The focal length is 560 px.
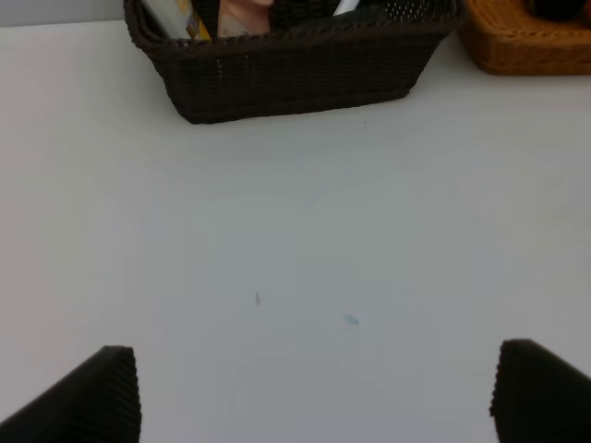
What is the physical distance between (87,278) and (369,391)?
177 millimetres

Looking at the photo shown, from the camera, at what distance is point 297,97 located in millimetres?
424

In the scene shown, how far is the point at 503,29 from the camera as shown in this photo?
44.4 cm

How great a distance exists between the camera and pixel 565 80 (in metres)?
0.498

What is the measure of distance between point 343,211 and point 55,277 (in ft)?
0.608

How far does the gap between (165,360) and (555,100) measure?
1.252ft

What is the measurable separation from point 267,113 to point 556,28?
29.2 centimetres

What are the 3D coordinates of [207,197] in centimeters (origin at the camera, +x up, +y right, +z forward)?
(1.3, -5.9, 38.4)

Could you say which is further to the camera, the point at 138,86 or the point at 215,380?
the point at 138,86

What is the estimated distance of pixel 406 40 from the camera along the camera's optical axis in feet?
1.286

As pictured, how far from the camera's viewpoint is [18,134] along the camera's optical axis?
1.356 ft

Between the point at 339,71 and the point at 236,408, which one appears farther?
the point at 339,71

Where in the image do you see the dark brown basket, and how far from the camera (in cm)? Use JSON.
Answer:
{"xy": [295, 74], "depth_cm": 39.8}

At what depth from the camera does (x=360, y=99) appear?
17.49 inches

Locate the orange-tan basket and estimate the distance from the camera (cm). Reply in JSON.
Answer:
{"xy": [526, 52], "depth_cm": 45.3}

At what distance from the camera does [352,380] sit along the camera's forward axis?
30.5 centimetres

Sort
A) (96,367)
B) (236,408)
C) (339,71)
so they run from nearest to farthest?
(96,367) < (236,408) < (339,71)

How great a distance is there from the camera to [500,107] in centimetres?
46.9

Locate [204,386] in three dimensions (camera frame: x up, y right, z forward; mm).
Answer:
(-89, -47, 298)
